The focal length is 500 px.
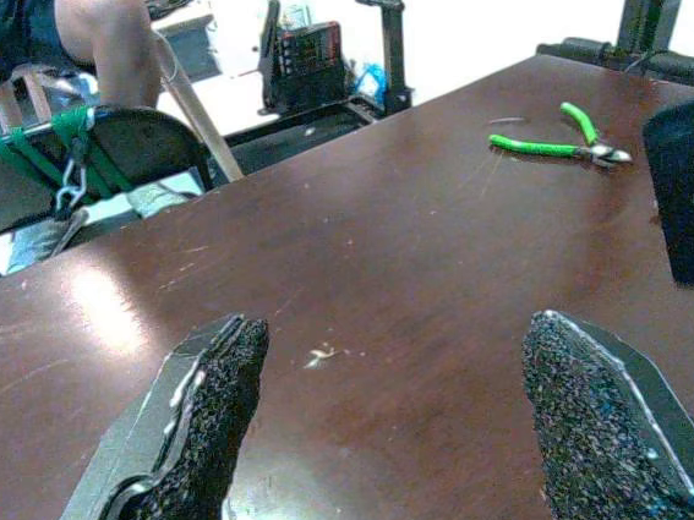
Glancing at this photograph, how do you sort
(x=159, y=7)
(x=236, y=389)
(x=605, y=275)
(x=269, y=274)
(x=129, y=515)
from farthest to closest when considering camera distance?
(x=159, y=7) > (x=269, y=274) > (x=605, y=275) > (x=236, y=389) > (x=129, y=515)

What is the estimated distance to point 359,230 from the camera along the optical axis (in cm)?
41.2

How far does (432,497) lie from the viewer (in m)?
0.236

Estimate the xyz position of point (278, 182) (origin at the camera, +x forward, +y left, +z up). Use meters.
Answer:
(0.495, 0.067, 0.077)

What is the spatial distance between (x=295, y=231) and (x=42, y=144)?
45.6 cm

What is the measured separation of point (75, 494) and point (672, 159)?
0.698ft

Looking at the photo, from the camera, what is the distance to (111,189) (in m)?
0.768

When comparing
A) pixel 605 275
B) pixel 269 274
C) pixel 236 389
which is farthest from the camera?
pixel 269 274

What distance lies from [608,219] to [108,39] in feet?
2.723

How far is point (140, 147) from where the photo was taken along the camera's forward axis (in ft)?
2.438

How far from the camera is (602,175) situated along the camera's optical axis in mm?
415

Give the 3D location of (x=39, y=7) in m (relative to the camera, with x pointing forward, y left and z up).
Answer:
(0.885, 0.546, 0.449)

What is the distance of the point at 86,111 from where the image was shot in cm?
67.0

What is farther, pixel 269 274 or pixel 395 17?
pixel 395 17

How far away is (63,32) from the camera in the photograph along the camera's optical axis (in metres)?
0.878

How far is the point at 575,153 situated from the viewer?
0.440m

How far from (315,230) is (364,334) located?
0.422ft

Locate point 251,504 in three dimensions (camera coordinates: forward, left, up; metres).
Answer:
(0.248, 0.048, -0.123)

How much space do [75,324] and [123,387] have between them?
0.089m

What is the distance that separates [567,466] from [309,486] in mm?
194

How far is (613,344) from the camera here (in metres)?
0.086

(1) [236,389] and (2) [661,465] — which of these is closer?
(2) [661,465]

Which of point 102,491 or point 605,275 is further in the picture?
point 605,275
